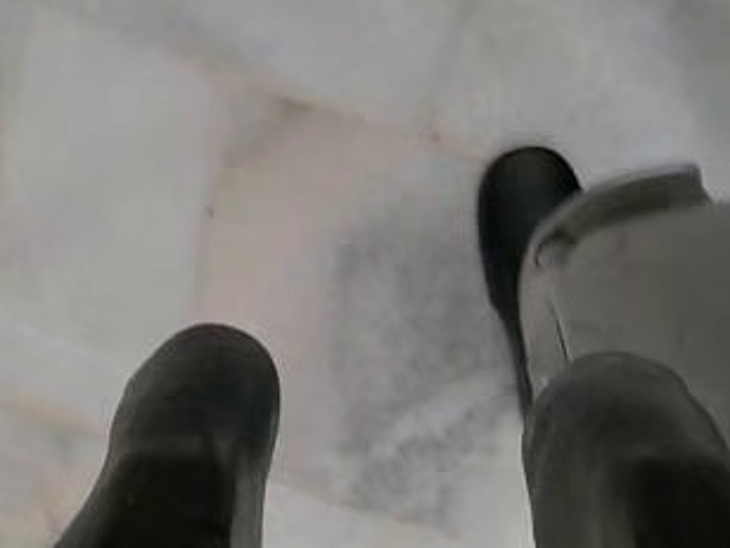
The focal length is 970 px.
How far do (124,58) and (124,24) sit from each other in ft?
0.067

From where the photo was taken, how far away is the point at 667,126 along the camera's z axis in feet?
2.042

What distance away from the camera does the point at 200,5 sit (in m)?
0.620

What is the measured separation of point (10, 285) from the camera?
638 mm

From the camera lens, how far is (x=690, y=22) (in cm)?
61.8

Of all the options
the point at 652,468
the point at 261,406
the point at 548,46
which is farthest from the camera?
the point at 548,46

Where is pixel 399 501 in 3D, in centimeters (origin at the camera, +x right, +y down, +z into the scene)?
(2.3, 15.4, 64.0)

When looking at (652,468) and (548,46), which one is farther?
(548,46)

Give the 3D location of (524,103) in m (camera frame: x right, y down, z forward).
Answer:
(0.101, -0.106, 0.622)

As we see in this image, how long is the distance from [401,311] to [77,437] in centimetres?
23.7

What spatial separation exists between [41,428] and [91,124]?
0.679ft

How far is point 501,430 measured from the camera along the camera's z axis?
63.5 cm

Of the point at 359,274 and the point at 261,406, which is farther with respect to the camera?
the point at 359,274

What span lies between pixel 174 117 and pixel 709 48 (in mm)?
340

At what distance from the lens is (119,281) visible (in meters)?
0.635

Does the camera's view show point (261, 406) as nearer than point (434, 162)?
Yes

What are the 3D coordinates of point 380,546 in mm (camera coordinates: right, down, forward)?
(10, 185, 641)

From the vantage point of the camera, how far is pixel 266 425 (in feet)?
0.308

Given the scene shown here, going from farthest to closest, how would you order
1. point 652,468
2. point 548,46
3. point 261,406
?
point 548,46 → point 261,406 → point 652,468

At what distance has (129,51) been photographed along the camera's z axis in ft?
2.044

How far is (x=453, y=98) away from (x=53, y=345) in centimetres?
30.9

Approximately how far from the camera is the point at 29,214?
24.92 inches

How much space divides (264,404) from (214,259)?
0.543 metres
